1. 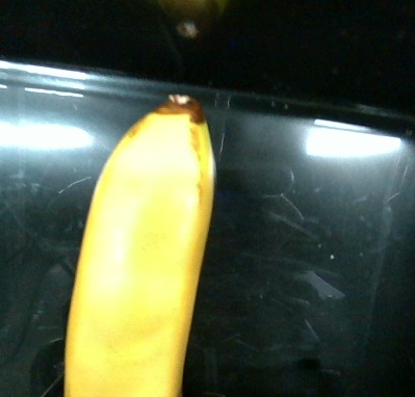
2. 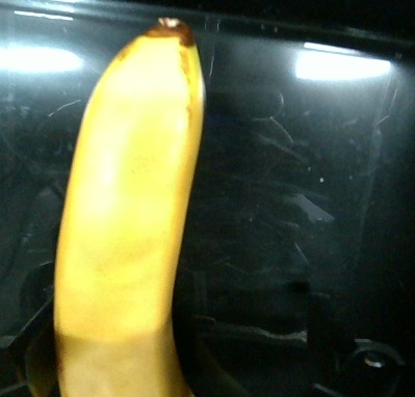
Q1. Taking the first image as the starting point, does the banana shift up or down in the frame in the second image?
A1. up

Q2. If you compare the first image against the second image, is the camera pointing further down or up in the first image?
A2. up

